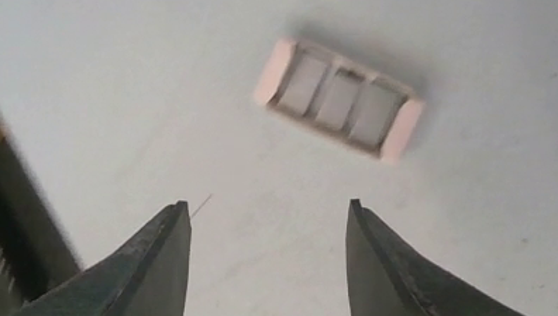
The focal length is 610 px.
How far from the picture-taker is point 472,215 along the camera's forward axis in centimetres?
26.5

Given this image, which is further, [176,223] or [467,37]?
[467,37]

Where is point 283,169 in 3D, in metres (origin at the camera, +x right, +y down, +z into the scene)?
(0.002, 0.005, 0.272)

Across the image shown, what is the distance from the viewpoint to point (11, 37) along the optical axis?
277 millimetres

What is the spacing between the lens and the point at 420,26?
0.256 metres

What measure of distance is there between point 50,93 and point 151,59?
0.051m

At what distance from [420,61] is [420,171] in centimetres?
4.7

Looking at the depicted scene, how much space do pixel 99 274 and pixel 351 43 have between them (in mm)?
186

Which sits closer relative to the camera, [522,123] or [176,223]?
[176,223]

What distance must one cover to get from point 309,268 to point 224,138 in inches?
2.76

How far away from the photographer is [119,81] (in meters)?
0.274

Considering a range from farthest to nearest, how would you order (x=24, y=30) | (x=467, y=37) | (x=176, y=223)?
(x=24, y=30) > (x=467, y=37) > (x=176, y=223)

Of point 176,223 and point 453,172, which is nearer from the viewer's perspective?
point 176,223

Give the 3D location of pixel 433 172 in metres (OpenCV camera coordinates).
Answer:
(0.067, 0.006, 0.265)

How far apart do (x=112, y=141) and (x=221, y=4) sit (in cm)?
8.0

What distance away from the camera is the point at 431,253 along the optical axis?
0.270m

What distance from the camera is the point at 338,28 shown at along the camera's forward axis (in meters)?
0.260

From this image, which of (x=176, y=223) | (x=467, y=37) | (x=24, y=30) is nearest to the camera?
(x=176, y=223)

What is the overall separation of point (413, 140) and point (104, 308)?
0.199m

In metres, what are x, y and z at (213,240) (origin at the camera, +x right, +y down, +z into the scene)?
(-0.030, 0.038, 0.280)

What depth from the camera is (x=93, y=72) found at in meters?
0.275

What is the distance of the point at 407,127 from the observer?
0.834 ft

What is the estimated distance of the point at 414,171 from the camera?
26.5 cm
